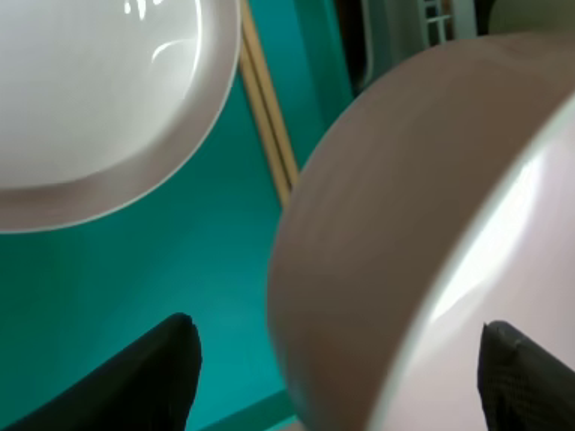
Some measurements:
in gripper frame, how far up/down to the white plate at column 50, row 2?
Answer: 0.044 meters up
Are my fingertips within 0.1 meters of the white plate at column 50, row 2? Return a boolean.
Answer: false
